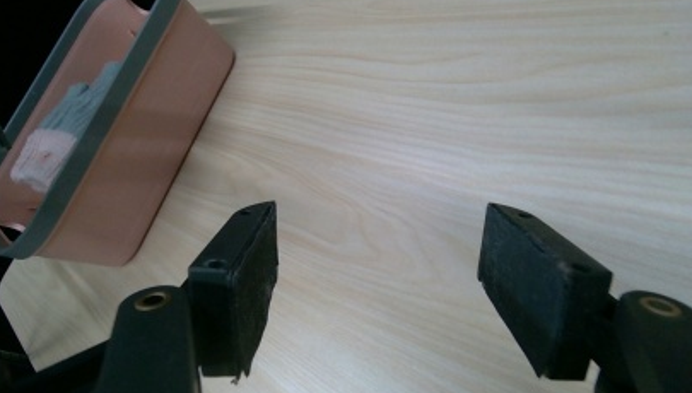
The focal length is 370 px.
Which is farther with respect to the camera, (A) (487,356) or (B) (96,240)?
(B) (96,240)

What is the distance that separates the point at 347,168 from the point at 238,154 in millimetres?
117

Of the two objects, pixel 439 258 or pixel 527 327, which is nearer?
pixel 527 327

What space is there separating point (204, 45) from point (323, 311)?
0.271 m

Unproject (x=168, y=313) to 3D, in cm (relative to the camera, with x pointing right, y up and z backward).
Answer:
(-3.0, -2.0, -6.2)

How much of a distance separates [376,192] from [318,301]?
0.253 feet

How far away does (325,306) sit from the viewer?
225 millimetres

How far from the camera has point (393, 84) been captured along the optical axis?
261 mm

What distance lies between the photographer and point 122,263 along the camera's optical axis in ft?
1.114

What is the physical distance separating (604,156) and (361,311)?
14.7 centimetres

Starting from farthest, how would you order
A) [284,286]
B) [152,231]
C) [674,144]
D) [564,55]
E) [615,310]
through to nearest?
[152,231] > [284,286] > [564,55] > [674,144] > [615,310]

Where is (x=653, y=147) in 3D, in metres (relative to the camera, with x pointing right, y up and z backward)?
(0.140, 0.022, -0.170)

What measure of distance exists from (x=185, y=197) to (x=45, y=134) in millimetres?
150

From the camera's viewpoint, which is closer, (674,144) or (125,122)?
(674,144)

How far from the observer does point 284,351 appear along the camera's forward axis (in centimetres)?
22.9

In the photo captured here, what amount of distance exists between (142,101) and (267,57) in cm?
11.8

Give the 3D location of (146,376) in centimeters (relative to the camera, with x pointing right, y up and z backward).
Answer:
(-2.7, -2.4, -4.9)

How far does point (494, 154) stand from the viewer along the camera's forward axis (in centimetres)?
20.6

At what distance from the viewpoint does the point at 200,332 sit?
0.069 m

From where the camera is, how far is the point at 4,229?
36.4cm

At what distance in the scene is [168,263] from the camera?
31.6cm

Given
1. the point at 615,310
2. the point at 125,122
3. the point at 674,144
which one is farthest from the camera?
the point at 125,122

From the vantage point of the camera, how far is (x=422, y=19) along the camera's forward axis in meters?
0.270
